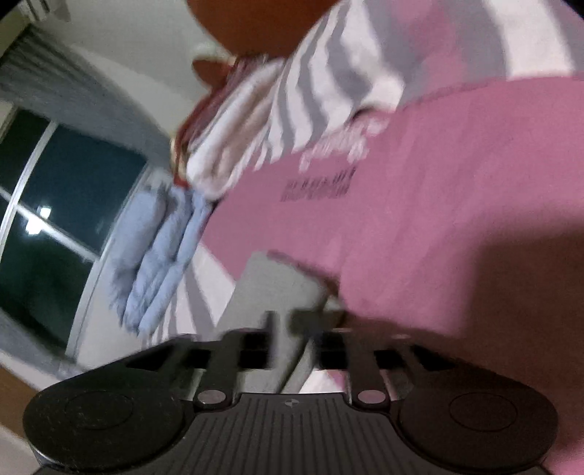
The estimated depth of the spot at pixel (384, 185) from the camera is 8.0 inches.
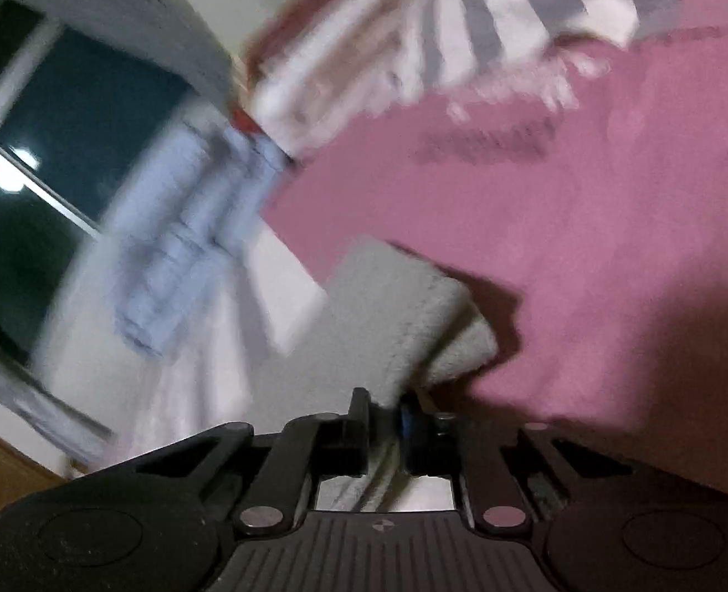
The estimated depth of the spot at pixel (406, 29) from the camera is 19.2 inches.
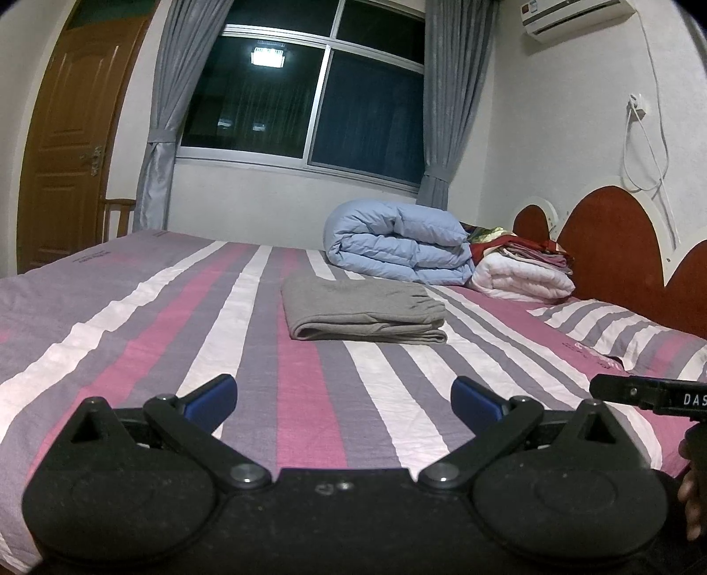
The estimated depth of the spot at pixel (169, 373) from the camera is 12.6 inches.
